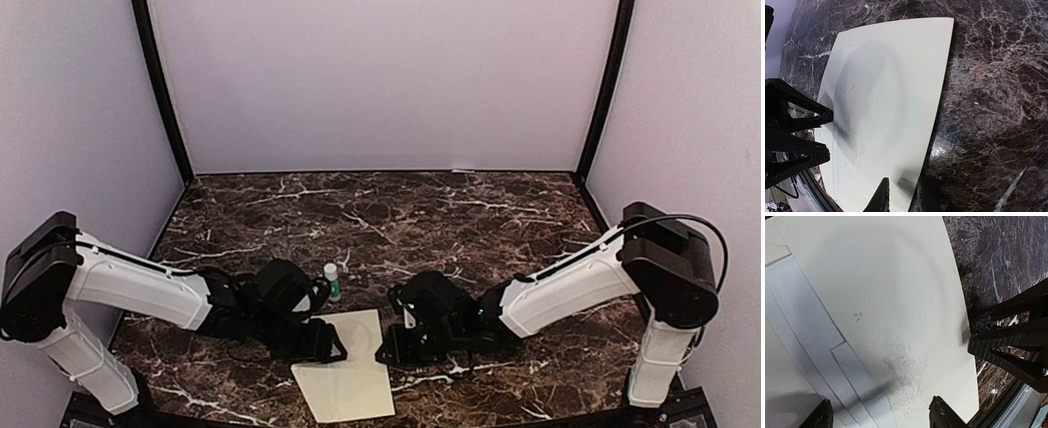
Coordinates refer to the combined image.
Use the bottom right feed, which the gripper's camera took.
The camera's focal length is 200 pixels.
> How far forward of the tool tip is the envelope at (870, 278), along the tool axis?
32 millimeters
> Is it an upward or downward move in the gripper's image to point at the envelope at (870, 278)?
Up
> How far is the envelope at (870, 278) displaced sideways from the gripper fingers?
Left 6 millimeters
